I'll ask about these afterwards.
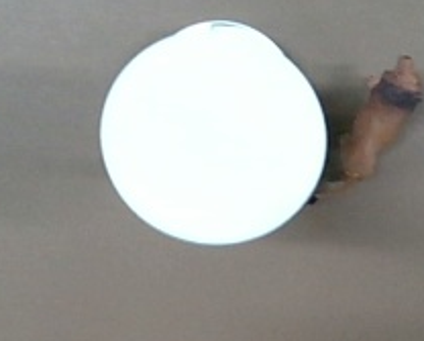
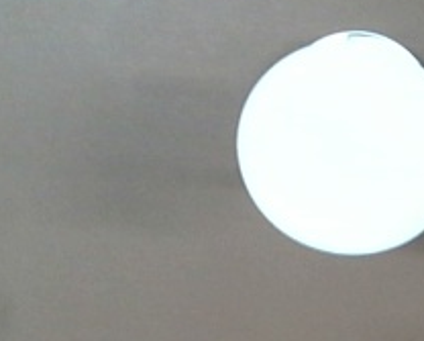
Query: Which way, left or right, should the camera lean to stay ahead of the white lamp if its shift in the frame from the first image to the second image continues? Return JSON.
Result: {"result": "right"}
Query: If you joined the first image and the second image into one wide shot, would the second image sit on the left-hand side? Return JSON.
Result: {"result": "yes"}
